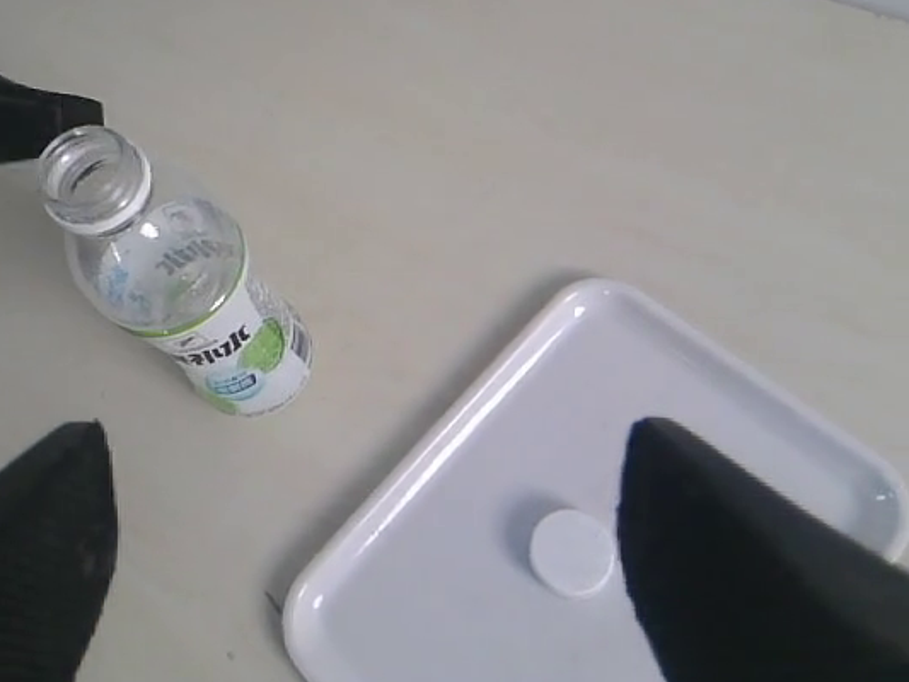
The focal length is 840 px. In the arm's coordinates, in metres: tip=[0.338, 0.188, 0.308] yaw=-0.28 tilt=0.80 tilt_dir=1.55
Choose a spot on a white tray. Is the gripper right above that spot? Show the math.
White tray: at (422, 597)
Going straight down, the gripper lands at: (514, 579)
Offset right in the picture ≈ -0.046 m
Offset up in the picture ≈ -0.009 m
Picture right, in the arm's axes = (cos(yaw), sin(yaw)) = (cos(-0.28), sin(-0.28)) = (0.961, -0.276)
Picture up, in the arm's axes = (-sin(yaw), cos(yaw)) = (0.276, 0.961)
Move = offset right × picture right + offset up × picture up = -0.046 × (0.961, -0.276) + (-0.009) × (0.276, 0.961) = (-0.047, 0.004) m
Goal = tip + move = (0.338, 0.188) + (-0.047, 0.004) = (0.291, 0.192) m
Length of the move = √((-0.047)² + 0.004²) = 0.047 m
Lined up (within 0.02 m)? 0.047 ≥ 0.02, so no
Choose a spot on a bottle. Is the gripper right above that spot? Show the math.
Bottle: at (156, 254)
Going straight down, the gripper lands at: (514, 579)
Offset right in the picture ≈ -0.131 m
Offset up in the picture ≈ 0.117 m
Picture right, in the arm's axes = (cos(yaw), sin(yaw)) = (cos(-0.28), sin(-0.28)) = (0.961, -0.276)
Picture up, in the arm's axes = (-sin(yaw), cos(yaw)) = (0.276, 0.961)
Move = offset right × picture right + offset up × picture up = -0.131 × (0.961, -0.276) + 0.117 × (0.276, 0.961) = (-0.094, 0.149) m
Goal = tip + move = (0.338, 0.188) + (-0.094, 0.149) = (0.244, 0.337) m
Length of the move = √((-0.094)² + 0.149²) = 0.176 m
Lined up (within 0.02 m)? 0.176 ≥ 0.02, so no
